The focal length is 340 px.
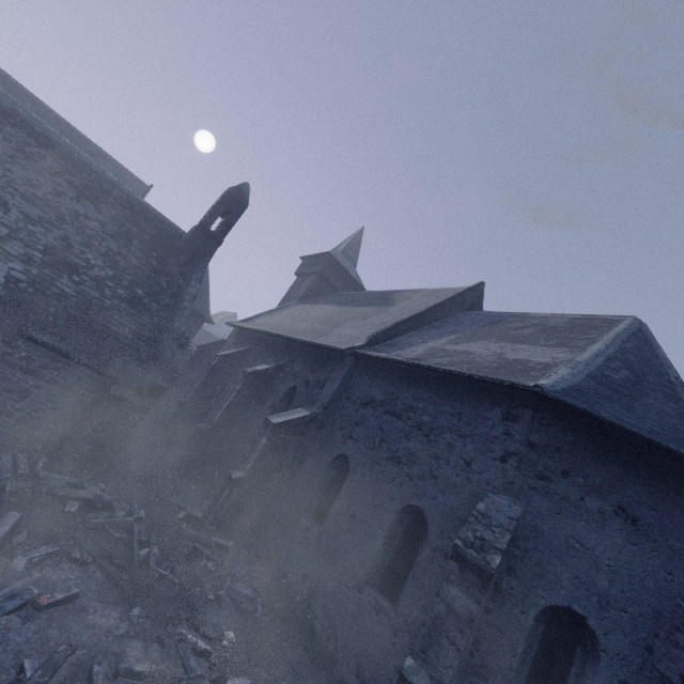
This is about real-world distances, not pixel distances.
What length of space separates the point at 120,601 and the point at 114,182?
15.3m

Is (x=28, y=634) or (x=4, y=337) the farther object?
(x=4, y=337)

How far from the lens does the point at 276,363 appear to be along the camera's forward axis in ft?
49.6

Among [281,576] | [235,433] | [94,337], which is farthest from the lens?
[235,433]

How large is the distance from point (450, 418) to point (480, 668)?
4424mm

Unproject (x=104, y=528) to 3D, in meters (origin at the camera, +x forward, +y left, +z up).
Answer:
(7.44, 5.17, -4.06)

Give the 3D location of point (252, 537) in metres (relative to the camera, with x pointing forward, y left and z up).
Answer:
(10.27, 2.68, -5.85)

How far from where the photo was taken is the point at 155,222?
15086mm

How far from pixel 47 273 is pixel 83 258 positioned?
144 cm

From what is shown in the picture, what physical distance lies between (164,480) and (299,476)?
483 cm

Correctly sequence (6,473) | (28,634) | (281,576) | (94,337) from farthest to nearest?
(94,337) → (281,576) → (6,473) → (28,634)

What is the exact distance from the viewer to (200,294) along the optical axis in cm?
2689

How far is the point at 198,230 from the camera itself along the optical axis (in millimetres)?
15961

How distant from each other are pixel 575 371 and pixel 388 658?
6.92m

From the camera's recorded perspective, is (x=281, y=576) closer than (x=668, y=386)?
No

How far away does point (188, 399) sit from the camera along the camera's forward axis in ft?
55.8

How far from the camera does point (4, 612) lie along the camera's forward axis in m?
4.90

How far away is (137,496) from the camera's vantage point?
962cm

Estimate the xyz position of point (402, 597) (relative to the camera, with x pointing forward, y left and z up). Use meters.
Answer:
(6.95, -1.23, -5.20)

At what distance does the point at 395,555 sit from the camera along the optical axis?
296 inches

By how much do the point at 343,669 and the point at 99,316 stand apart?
1084 cm

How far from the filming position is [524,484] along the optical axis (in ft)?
21.6

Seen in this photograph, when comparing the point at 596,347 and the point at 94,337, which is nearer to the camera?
the point at 596,347
